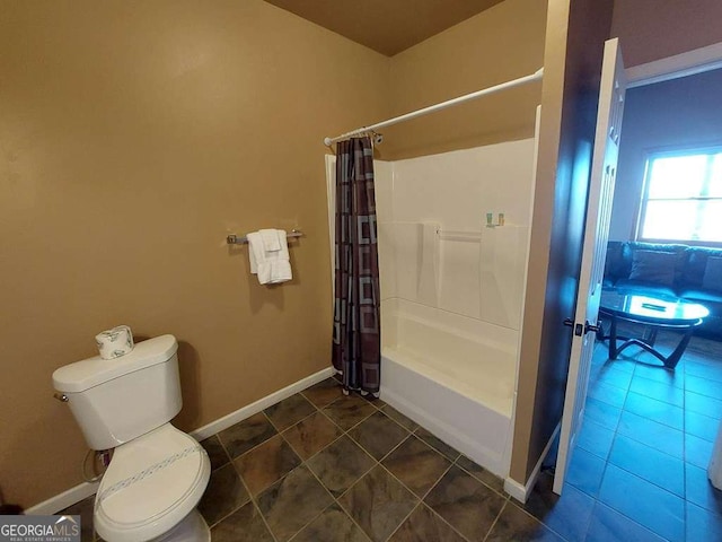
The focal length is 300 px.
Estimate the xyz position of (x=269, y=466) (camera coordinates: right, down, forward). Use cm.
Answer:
(-51, 108, 164)

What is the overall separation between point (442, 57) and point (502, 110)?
63 centimetres

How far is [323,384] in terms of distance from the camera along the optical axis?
2354 mm

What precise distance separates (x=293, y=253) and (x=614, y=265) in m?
4.09

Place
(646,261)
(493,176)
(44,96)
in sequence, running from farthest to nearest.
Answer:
(646,261)
(493,176)
(44,96)

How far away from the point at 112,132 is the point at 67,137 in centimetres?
16

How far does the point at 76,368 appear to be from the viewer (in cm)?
126

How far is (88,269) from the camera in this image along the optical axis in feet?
4.53

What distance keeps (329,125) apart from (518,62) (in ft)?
4.02

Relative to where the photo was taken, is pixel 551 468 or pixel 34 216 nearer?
pixel 34 216

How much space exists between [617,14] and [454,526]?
107 inches

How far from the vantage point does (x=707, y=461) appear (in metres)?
1.60

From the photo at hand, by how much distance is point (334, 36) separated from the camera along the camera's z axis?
6.74 feet

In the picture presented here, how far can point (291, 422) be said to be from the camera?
1.96 metres

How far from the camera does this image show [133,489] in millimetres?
1091

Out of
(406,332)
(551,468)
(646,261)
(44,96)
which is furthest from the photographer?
(646,261)

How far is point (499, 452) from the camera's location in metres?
1.51

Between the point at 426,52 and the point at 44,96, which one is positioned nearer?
the point at 44,96

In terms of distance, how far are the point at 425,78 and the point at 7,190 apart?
2420 mm

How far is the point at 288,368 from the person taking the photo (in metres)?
2.19

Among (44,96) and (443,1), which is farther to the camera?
(443,1)

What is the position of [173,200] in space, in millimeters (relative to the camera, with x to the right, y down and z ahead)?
(-987, -370, 1562)

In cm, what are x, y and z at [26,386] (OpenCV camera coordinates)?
(-146, 50, 129)
